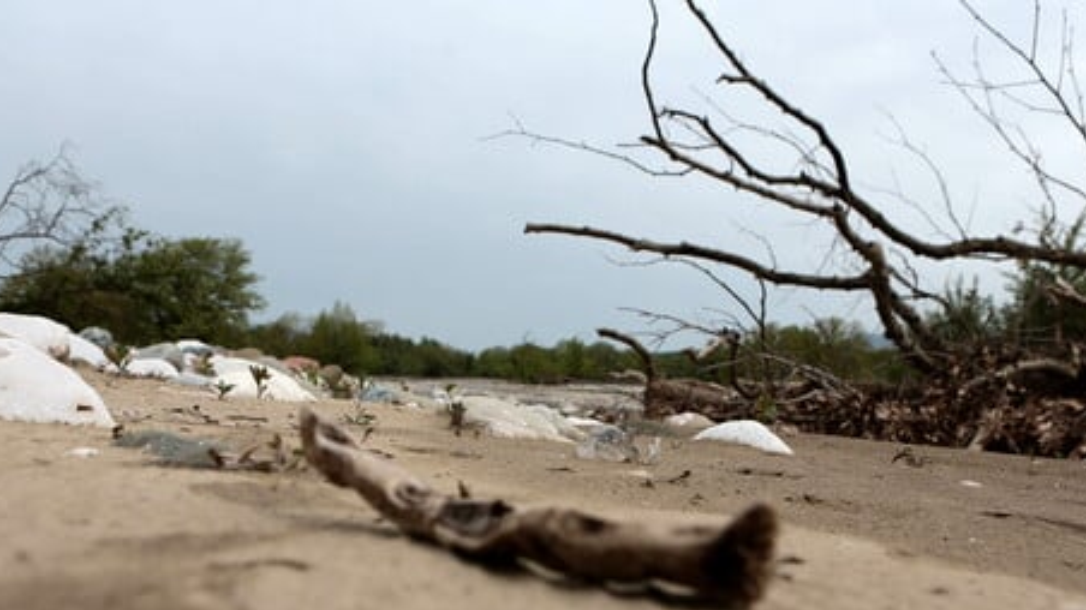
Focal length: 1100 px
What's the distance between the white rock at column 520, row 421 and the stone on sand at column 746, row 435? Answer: About 0.33 metres.
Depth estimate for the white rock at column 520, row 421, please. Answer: About 1.51 metres from the camera.
